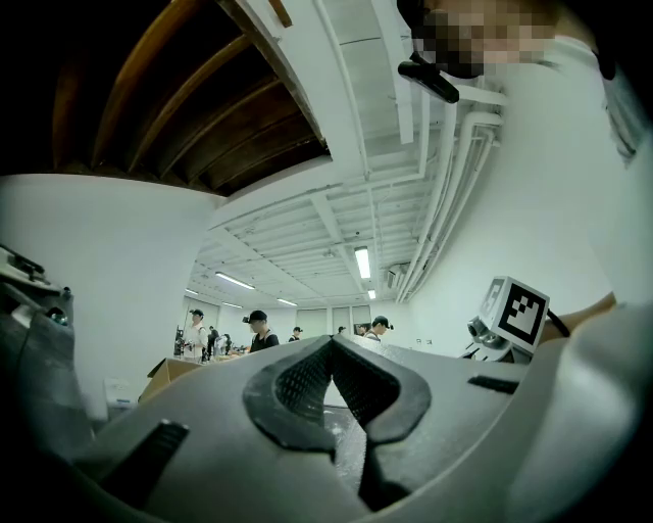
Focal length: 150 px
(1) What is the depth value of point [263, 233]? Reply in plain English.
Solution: Along the camera's viewing axis, point [263, 233] is 2.35 meters out.
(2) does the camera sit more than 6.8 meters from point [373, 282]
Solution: no
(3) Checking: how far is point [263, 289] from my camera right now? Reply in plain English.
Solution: In camera coordinates, point [263, 289] has a depth of 4.31 meters.
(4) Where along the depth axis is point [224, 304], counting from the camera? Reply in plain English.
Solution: From the viewpoint of this photo, point [224, 304] is 4.87 meters away.
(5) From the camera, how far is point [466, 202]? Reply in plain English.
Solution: Point [466, 202] is at a depth of 1.40 meters.
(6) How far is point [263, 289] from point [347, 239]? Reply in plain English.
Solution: The direct distance between point [263, 289] and point [347, 239] works out to 3.10 meters.
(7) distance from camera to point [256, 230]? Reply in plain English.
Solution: From the look of it, point [256, 230] is 2.27 meters from the camera.
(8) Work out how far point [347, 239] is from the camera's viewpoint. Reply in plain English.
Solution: The camera's distance to point [347, 239] comes out to 2.51 meters.
